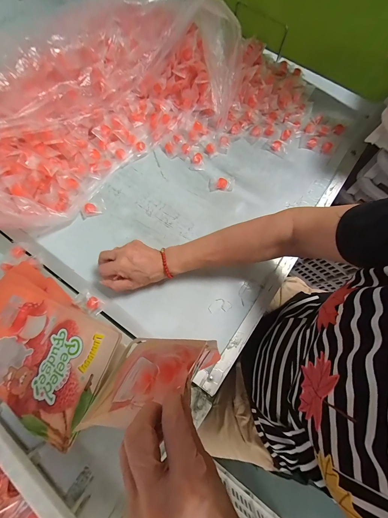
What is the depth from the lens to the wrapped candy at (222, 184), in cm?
48.2
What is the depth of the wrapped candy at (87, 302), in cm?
40.1
